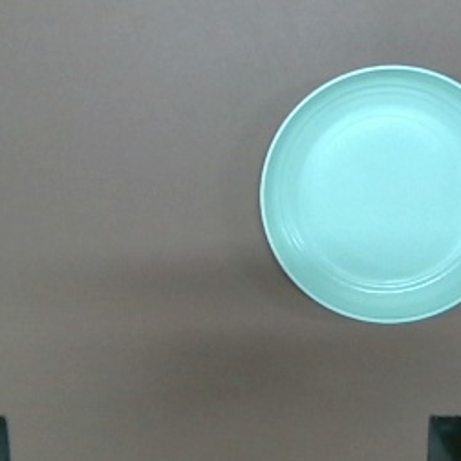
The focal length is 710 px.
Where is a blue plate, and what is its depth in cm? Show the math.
Pixel: (392, 169)
Opposite edges: (390, 66), (390, 322)
Span in pixels = 322 - 66 = 256 px
Actual span ~ 19.7 cm
Depth = focal length * actual span / span in pixels = 710 * 19.7 / 256 = 54.6 cm
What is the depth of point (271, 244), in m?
0.541
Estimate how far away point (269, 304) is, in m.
0.574
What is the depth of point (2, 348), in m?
0.585
